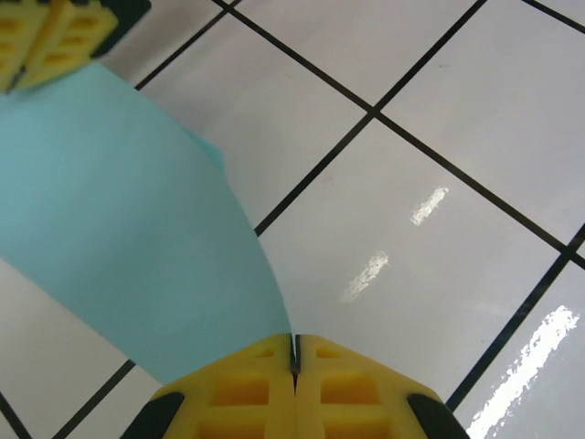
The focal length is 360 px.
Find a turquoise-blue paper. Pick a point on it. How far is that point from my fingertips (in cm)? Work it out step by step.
Where the fingertips would meet: at (296, 353), depth ≈ 9.4 cm
Turquoise-blue paper: at (122, 219), depth ≈ 15.7 cm
Ahead = object depth − fingertip depth = 15.7 − 9.4 = 6.3 cm
Right of the fingertips ≈ -7.4 cm
Down from the fingertips ≈ -3.5 cm
Distance = √(ahead² + right² + down²) = √(6.3² + (-7.4)² + (-3.5)²) = 10.3 cm
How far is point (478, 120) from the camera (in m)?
0.164
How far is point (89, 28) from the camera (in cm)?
11.9
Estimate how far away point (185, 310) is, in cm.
14.6
